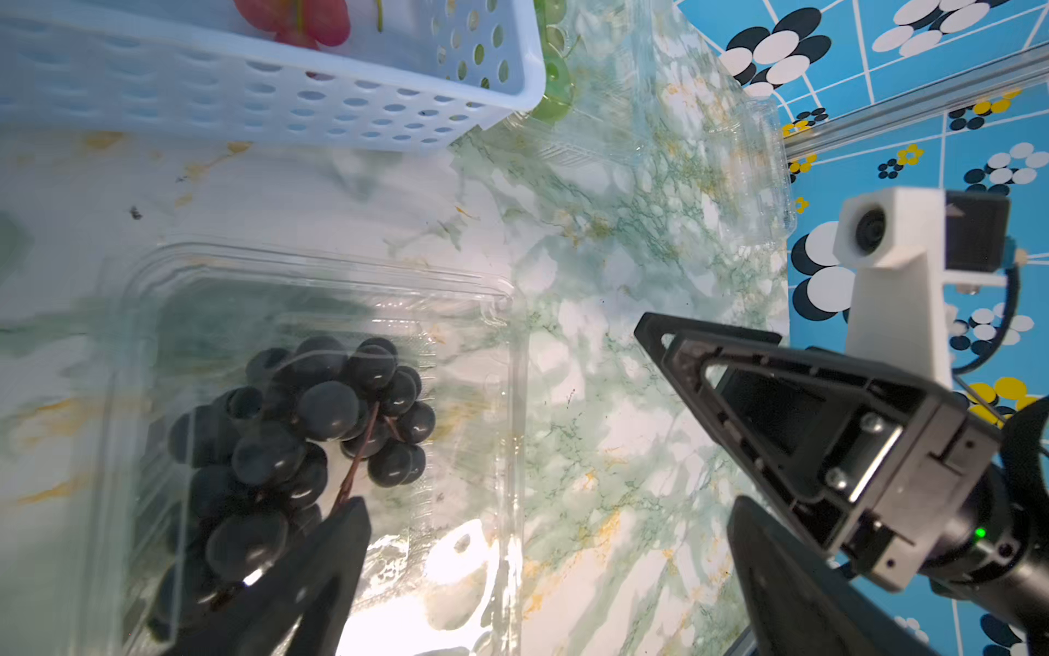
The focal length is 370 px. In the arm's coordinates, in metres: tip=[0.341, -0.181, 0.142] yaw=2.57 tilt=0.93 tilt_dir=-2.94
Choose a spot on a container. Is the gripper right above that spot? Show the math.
Container: at (107, 64)
Going straight down, the gripper lands at: (395, 450)
Offset right in the image ≈ -0.091 m
Offset up in the image ≈ 0.110 m
Image right, in the arm's axes = (cos(yaw), sin(yaw)) = (cos(2.57), sin(2.57)) = (-0.841, 0.541)
Image up, in the arm's axes = (-sin(yaw), cos(yaw)) = (-0.541, -0.841)
Move = offset right · image right + offset up · image up = -0.091 · (-0.841, 0.541) + 0.110 · (-0.541, -0.841) = (0.017, -0.142) m
Goal = tip + move = (0.341, -0.181) + (0.017, -0.142) = (0.358, -0.323) m
Length of the move = √(0.017² + (-0.142)²) = 0.143 m
Lined up (within 0.02 m)? 0.143 ≥ 0.02, so no
